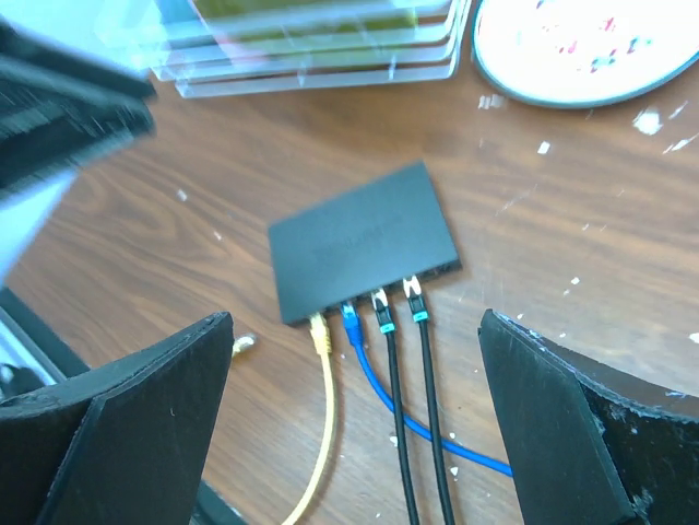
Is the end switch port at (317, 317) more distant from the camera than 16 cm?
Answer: yes
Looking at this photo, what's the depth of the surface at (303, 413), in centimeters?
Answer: 36.1 cm
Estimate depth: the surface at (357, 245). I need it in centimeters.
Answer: 36.9 cm
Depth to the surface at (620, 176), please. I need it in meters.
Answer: 0.333 m
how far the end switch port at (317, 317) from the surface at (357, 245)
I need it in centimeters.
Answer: 7.1 cm
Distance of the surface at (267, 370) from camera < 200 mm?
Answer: no
